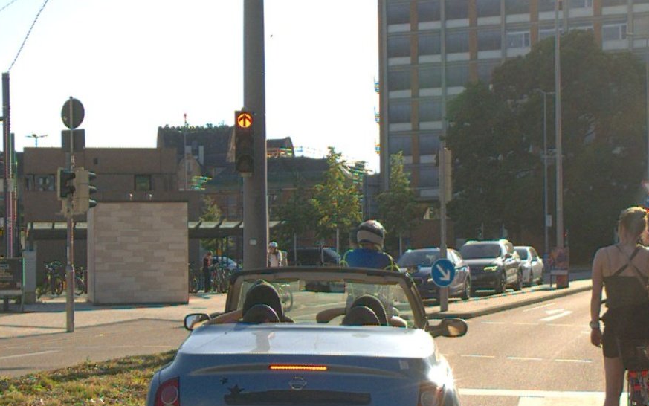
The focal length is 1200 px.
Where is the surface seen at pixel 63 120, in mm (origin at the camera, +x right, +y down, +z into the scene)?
(-5395, -1630, 24715)

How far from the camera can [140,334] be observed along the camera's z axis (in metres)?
23.2

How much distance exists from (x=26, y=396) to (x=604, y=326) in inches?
203

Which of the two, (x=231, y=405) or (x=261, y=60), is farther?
(x=261, y=60)

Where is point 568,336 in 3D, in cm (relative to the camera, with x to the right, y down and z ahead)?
(425, 221, 2096)

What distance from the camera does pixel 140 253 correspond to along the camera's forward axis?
34380mm

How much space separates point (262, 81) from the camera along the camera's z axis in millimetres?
16527

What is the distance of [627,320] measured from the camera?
8635 millimetres

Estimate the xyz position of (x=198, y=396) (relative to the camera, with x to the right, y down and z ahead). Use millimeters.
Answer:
(-608, 885, 5726)

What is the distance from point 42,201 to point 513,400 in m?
52.2

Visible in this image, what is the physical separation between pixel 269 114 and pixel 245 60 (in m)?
0.79

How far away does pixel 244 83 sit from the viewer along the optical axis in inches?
650

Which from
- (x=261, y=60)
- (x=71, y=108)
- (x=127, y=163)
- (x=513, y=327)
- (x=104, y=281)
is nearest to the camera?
(x=261, y=60)

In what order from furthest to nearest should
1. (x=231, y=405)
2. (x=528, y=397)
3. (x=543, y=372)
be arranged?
(x=543, y=372) > (x=528, y=397) > (x=231, y=405)

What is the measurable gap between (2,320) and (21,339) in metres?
4.87

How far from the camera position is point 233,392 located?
577 centimetres

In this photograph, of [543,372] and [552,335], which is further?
[552,335]

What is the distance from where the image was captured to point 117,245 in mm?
34240

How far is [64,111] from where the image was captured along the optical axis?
24719 mm

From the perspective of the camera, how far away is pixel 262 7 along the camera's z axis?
16.6m

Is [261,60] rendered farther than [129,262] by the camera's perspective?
No

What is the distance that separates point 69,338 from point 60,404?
479 inches

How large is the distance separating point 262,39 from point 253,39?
0.16 m
